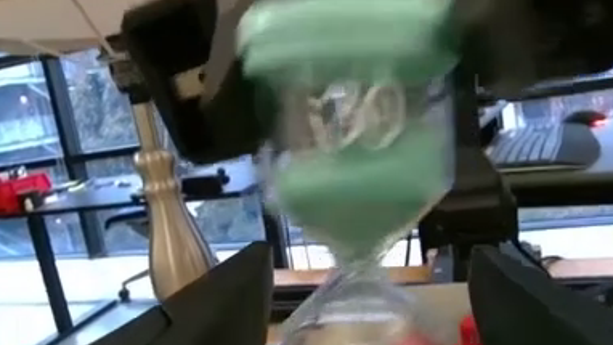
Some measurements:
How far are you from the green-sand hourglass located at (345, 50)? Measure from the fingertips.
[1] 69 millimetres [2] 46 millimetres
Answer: 2
